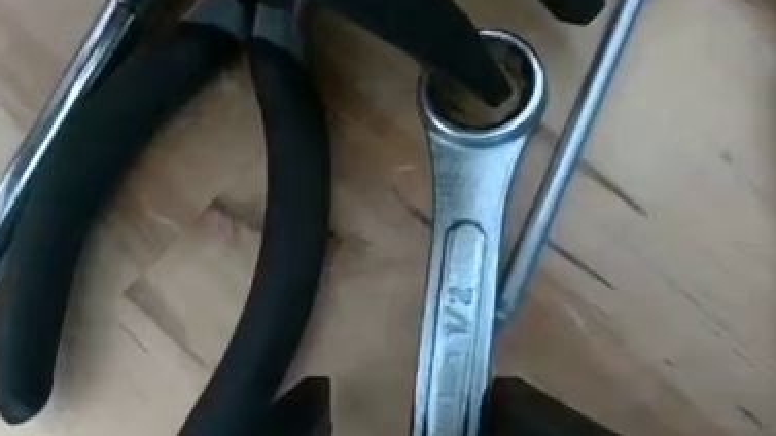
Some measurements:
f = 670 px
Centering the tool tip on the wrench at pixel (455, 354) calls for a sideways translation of 0.4 centimetres to the right.
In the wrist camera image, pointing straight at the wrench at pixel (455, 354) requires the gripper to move up.
